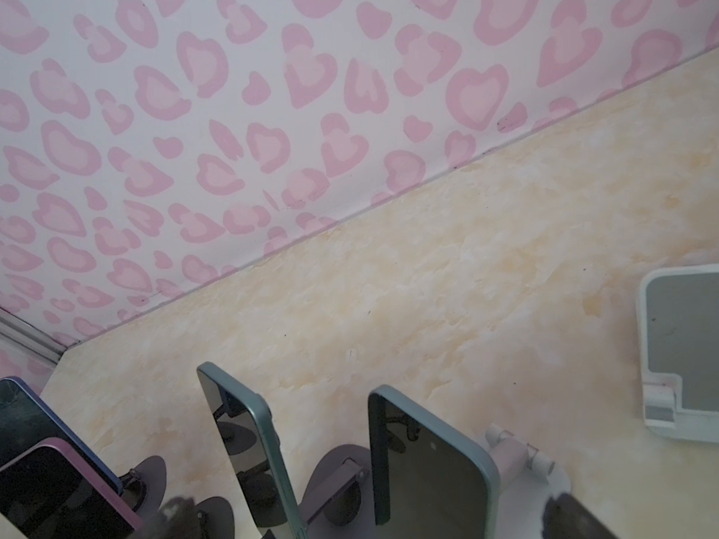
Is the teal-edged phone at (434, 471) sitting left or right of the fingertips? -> Right.
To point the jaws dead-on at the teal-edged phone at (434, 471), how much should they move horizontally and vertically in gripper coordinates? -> Right 0.031 m and down 0.054 m.
